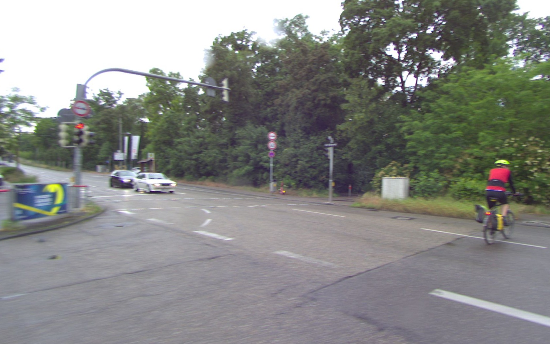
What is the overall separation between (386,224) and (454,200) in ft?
16.8

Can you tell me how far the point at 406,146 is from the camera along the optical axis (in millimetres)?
21654

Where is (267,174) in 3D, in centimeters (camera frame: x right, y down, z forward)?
(-68, 21, 2969)

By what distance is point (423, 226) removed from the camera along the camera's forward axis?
9.06 m

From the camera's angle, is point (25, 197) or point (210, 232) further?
point (25, 197)

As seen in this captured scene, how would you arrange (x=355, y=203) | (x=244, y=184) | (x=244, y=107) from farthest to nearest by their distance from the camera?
1. (x=244, y=107)
2. (x=244, y=184)
3. (x=355, y=203)

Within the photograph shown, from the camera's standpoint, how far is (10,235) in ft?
25.9

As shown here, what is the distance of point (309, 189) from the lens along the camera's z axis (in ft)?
86.4

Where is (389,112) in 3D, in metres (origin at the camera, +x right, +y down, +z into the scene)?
(7.90, -3.93, 22.07)

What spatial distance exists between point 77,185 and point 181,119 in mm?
35237

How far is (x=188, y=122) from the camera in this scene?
138 feet

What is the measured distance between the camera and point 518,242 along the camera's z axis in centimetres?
702

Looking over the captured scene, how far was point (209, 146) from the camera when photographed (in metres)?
36.4

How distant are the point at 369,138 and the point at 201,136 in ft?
75.7

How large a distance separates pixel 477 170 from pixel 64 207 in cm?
1852

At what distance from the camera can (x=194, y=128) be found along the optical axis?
3999cm

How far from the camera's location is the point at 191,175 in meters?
40.0

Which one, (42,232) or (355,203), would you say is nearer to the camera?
(42,232)

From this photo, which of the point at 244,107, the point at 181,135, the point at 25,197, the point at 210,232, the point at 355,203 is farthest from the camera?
the point at 181,135

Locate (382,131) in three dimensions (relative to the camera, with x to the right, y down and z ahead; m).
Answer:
(7.56, -2.75, 22.51)

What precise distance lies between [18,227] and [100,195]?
1116 cm

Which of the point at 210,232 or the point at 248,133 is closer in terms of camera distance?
the point at 210,232

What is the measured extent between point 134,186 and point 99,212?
1198cm
